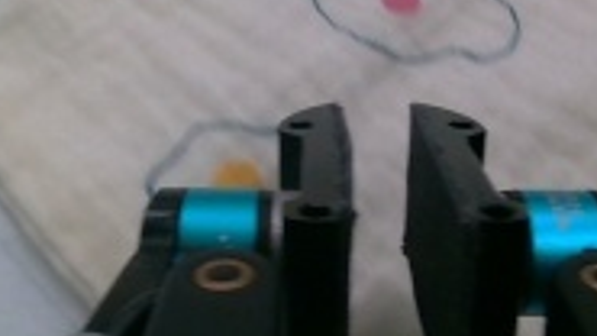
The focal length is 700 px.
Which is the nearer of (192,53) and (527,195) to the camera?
(527,195)

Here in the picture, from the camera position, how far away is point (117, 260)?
12.5 cm

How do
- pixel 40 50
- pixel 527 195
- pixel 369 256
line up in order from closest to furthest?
pixel 527 195 < pixel 369 256 < pixel 40 50

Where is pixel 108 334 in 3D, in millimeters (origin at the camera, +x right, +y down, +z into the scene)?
(-18, 16, 68)

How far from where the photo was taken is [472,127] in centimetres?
9.6

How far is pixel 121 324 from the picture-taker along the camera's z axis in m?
0.07

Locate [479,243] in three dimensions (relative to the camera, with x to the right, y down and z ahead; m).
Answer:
(0.019, 0.008, 0.074)

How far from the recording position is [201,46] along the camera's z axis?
0.15 m

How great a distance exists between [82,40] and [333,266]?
0.10 metres

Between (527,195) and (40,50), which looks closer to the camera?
(527,195)

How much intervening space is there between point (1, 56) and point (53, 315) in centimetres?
5.8

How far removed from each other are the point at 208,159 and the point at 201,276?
0.07 meters

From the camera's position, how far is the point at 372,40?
15.1 centimetres

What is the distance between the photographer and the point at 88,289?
0.402 feet

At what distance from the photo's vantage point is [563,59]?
0.15 meters

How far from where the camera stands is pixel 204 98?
142 mm

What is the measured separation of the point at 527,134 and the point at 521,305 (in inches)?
2.80

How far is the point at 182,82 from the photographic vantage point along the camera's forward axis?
0.473ft

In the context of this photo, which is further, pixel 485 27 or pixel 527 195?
pixel 485 27

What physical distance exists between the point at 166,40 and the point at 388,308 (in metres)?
0.08

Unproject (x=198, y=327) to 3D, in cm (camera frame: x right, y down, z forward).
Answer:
(-0.9, 1.4, 6.2)

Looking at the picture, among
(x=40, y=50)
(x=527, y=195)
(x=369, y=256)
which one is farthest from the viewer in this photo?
(x=40, y=50)

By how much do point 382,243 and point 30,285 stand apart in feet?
0.20
